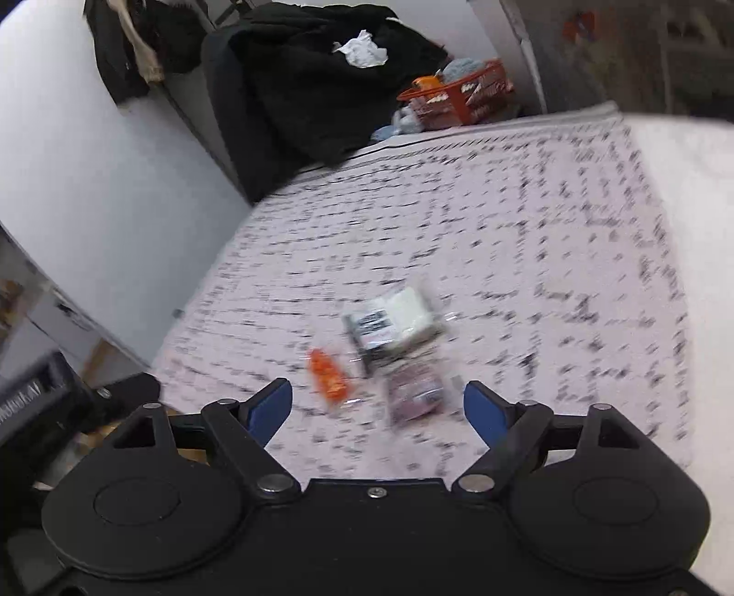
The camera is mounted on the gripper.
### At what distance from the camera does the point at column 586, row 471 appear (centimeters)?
5.3 cm

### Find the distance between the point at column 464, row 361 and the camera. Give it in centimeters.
22.6 cm

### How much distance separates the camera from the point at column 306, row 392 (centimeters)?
28.4 cm

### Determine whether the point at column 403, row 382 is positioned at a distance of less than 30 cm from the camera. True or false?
True

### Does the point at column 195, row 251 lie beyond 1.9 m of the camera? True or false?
False

